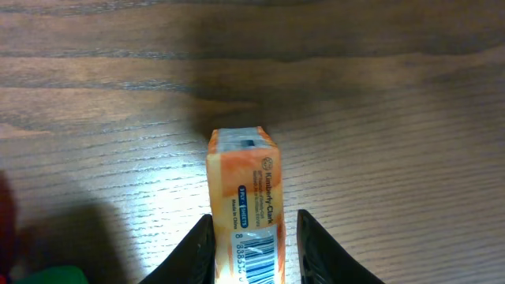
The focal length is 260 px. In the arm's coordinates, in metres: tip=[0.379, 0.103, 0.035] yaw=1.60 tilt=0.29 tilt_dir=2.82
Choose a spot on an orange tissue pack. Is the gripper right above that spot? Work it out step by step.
Orange tissue pack: at (245, 181)
Where the gripper would land: (249, 234)
Offset right in the image ≈ -0.002 m
Offset up in the image ≈ 0.023 m
Image right, in the arm's axes = (cos(yaw), sin(yaw)) = (cos(1.60), sin(1.60)) = (-0.029, 1.000)
Image up, in the arm's axes = (-sin(yaw), cos(yaw)) = (-1.000, -0.029)
Move = offset right × image right + offset up × image up = -0.002 × (-0.029, 1.000) + 0.023 × (-1.000, -0.029) = (-0.023, -0.003) m
Goal = tip + move = (0.379, 0.103) + (-0.023, -0.003) = (0.356, 0.100) m
Distance to move = √((-0.023)² + (-0.003)²) = 0.023 m
Lined up (within 0.02 m)? 0.023 ≥ 0.02, so no
